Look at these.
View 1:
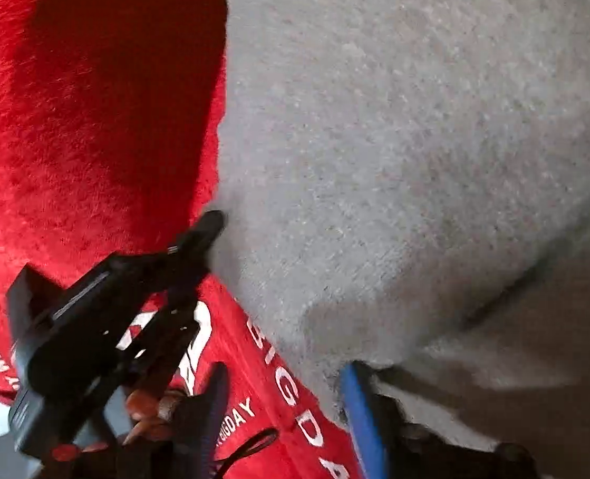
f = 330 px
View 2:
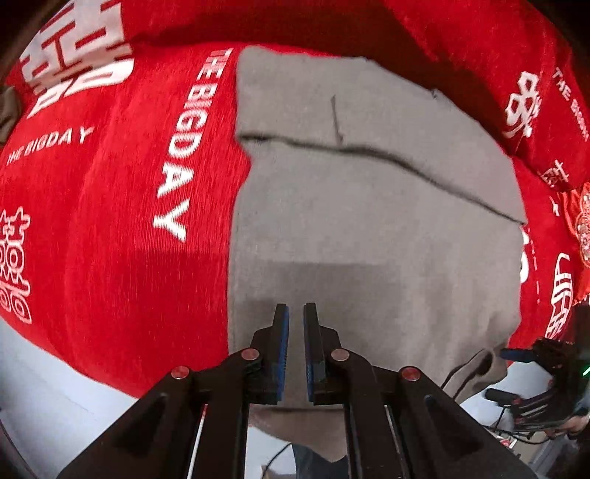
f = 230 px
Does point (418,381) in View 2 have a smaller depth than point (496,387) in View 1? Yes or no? Yes.
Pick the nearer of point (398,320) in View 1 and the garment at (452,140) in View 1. garment at (452,140) in View 1
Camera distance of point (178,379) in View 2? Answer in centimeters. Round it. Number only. 6
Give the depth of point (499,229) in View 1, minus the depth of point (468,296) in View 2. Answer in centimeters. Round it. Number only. -7
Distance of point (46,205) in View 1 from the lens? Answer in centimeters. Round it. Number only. 24
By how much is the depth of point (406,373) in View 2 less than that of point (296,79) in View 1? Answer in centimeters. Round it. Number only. 8
